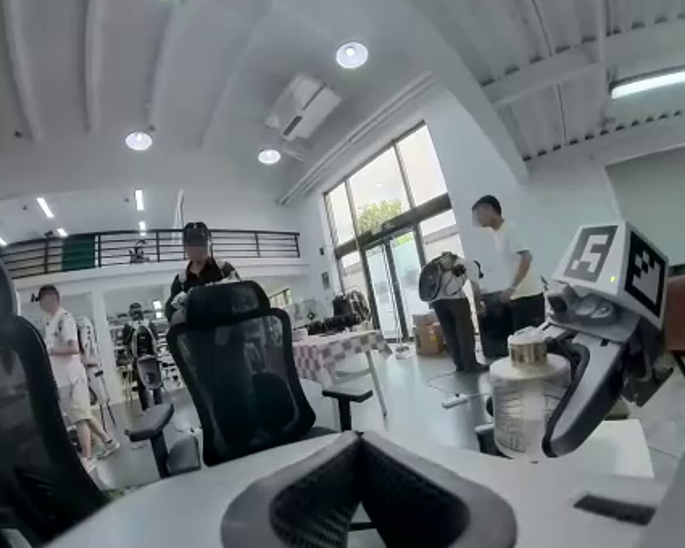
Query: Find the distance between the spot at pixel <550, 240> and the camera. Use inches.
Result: Close to 116.6 in.
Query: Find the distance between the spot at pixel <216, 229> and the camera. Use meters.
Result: 6.054 m from the camera.
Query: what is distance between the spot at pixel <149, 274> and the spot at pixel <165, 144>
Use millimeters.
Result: I'd say 3429 mm.
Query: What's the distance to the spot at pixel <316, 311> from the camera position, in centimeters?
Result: 592.1 cm from the camera.
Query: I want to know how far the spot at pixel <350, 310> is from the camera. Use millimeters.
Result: It's roughly 5588 mm from the lens.
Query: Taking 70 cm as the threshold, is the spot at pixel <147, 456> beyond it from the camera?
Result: Yes
